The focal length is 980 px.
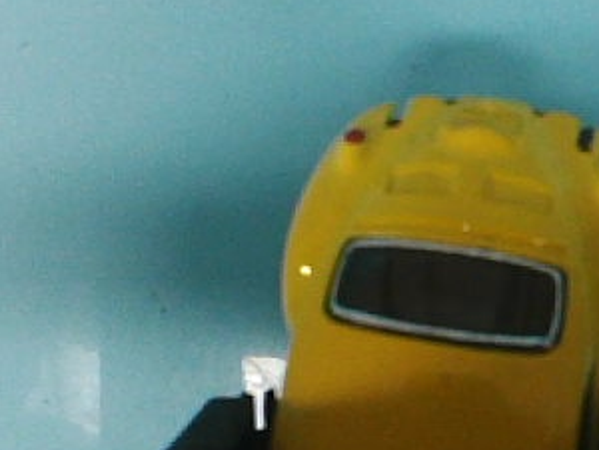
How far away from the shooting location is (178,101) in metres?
0.177

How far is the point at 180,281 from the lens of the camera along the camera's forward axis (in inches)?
7.09

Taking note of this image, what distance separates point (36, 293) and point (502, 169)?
9.7cm

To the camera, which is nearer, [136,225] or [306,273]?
[306,273]

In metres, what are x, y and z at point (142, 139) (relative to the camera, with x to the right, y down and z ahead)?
(-0.027, -0.015, 0.179)

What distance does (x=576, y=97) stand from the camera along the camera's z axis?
0.164 m

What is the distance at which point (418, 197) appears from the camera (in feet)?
0.399

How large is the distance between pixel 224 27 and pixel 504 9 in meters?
0.048

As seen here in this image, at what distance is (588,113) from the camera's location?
0.163 m

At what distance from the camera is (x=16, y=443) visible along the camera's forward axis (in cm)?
18.9

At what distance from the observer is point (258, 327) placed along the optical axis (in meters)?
0.178

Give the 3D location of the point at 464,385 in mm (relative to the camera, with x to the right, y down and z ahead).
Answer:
(18, 18, 108)

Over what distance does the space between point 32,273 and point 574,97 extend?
0.332ft

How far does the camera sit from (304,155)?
6.83 inches

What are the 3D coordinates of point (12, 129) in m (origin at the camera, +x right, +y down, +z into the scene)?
(-0.050, -0.017, 0.183)

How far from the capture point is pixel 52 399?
0.187m

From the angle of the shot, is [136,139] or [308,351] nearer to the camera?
[308,351]

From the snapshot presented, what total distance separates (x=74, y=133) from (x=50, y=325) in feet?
0.115

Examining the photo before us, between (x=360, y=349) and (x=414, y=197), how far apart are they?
0.070 ft

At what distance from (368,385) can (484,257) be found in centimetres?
2.1

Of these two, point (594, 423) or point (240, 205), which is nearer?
point (594, 423)
